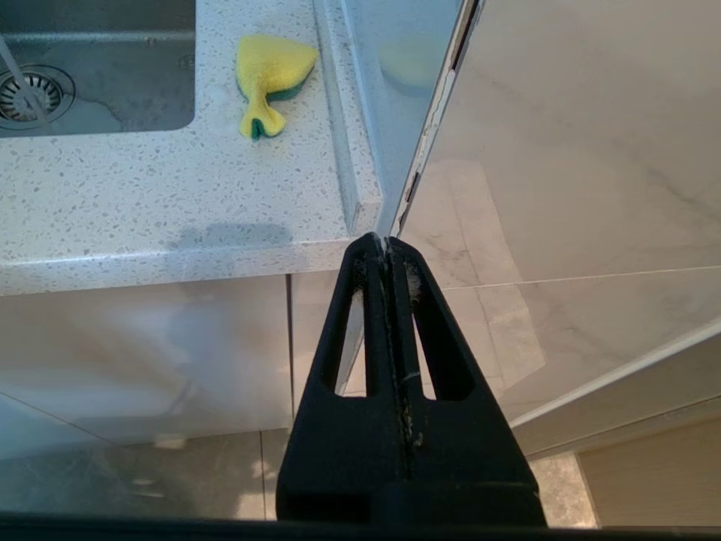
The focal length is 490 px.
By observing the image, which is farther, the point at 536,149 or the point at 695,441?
the point at 695,441

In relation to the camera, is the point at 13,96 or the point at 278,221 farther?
the point at 13,96

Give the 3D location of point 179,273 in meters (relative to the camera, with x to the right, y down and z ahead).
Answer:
(-0.114, 0.002, 0.300)

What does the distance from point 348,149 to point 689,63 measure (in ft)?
0.559

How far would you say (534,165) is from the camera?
0.236 metres

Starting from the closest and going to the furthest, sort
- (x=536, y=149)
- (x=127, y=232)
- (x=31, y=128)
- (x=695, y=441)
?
1. (x=536, y=149)
2. (x=127, y=232)
3. (x=31, y=128)
4. (x=695, y=441)

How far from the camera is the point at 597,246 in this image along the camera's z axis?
31.9cm

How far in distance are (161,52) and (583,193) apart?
1.987ft

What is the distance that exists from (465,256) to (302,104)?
162 millimetres

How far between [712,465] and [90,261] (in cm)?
86.9

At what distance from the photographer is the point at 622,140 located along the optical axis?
0.742 feet

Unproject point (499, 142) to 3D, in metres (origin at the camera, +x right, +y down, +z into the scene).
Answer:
(0.061, -0.057, 0.219)

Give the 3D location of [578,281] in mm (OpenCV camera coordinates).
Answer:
(160, 8, 366)

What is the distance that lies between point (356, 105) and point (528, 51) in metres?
0.146

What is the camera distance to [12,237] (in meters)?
0.279

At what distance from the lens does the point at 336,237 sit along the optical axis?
0.308 meters

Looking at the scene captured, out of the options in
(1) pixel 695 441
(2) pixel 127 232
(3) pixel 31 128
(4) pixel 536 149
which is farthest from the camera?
(1) pixel 695 441

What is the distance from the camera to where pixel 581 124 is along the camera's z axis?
8.41 inches

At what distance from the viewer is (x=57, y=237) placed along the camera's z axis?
0.283m

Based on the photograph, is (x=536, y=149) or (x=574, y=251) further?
(x=574, y=251)

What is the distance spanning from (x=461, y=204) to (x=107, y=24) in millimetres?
638

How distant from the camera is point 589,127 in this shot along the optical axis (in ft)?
0.709

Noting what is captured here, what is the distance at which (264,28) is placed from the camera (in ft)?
1.280
